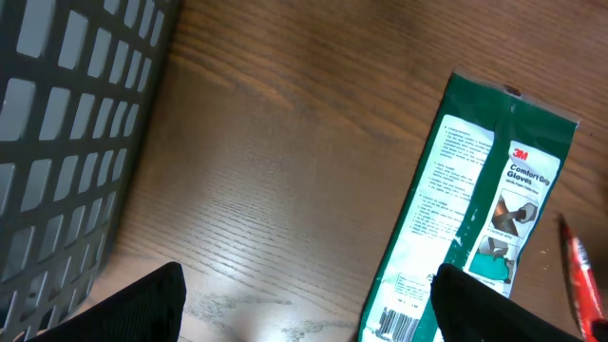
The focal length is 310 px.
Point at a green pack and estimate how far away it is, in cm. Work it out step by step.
Position in the image: (490, 164)
Endpoints: (404, 203), (523, 248)
Span in the image = √((523 − 404)² + (248 − 203)²) = 127 px
Physical span ≈ 12.5 cm
Distance from the camera = focal length × physical span / span in the image = 310 × 12.5 / 127 = 30.5 cm
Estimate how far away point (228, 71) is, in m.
0.286
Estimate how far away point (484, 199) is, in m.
0.290
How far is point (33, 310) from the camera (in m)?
0.184
